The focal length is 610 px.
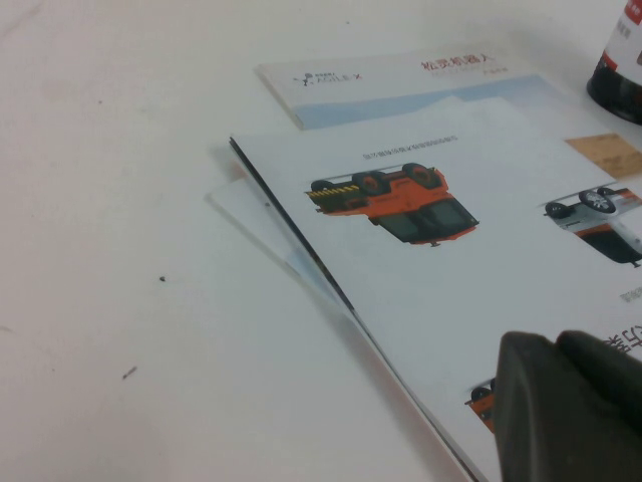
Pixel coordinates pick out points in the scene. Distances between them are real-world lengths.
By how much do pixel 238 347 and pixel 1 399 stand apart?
85 mm

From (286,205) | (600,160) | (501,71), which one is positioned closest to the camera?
(286,205)

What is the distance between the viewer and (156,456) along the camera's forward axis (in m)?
0.21

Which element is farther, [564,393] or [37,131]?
[37,131]

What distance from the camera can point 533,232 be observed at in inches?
12.36

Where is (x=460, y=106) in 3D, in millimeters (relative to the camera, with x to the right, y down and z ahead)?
(90, -92, 403)

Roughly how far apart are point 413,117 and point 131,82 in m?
0.17

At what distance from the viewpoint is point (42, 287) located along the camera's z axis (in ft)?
0.83

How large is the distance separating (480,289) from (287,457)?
0.386 feet

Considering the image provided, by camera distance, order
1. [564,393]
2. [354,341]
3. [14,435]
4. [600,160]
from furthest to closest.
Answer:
1. [600,160]
2. [354,341]
3. [14,435]
4. [564,393]

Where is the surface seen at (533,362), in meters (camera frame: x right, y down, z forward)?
(0.034, 0.019, 0.100)

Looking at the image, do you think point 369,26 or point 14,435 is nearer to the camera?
point 14,435

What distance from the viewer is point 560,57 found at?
483 millimetres

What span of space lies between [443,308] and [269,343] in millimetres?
78

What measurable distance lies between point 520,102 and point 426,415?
0.27 metres

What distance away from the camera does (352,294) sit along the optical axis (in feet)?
0.87

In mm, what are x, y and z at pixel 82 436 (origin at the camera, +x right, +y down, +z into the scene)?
(-84, 66, 214)

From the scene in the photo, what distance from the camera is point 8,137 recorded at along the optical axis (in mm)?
318

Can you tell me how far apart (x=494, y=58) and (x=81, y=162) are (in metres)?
0.31

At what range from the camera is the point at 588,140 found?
392 mm

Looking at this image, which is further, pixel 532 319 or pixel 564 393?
pixel 532 319

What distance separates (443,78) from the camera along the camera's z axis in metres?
0.43

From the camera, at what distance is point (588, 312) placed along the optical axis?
0.909ft
